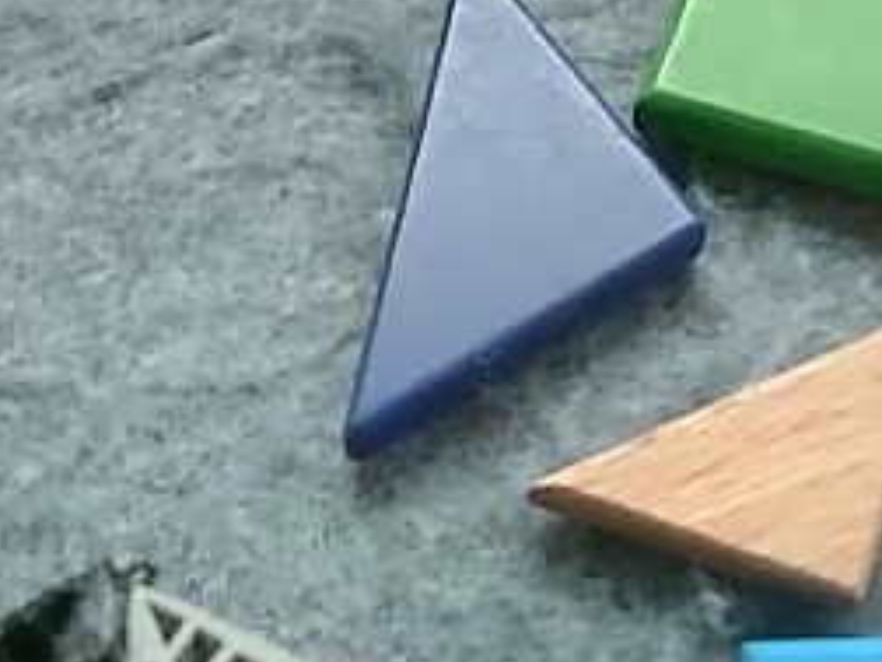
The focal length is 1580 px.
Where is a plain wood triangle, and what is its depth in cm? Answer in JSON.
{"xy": [775, 485], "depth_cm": 15.9}
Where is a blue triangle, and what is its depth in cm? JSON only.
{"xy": [540, 215], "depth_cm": 17.5}
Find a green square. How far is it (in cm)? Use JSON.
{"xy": [845, 15], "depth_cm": 17.6}
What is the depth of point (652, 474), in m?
0.162
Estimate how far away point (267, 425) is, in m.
0.182
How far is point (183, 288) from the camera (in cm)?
19.1
